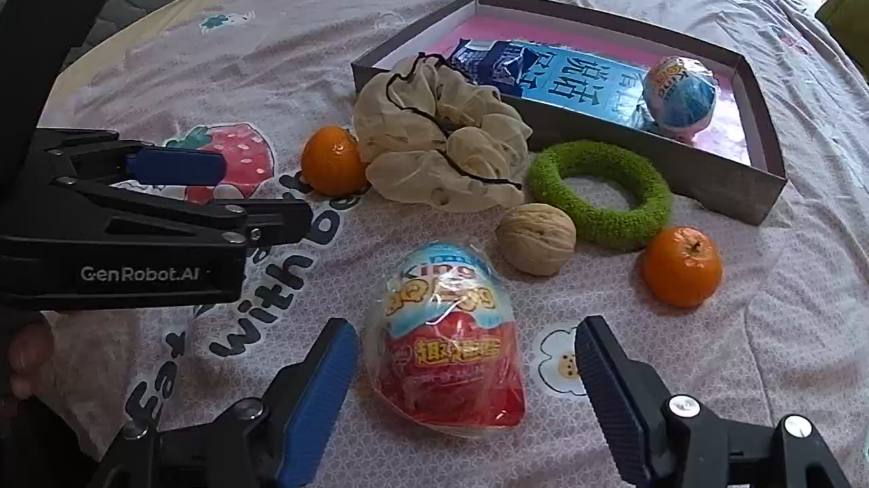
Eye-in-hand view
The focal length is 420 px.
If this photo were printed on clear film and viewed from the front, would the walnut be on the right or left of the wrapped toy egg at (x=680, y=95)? left
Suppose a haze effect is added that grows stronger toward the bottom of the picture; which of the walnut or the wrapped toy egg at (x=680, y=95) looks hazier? the walnut
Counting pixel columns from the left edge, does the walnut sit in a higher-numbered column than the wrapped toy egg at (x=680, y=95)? no
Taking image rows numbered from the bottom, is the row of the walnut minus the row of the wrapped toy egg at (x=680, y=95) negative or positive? negative
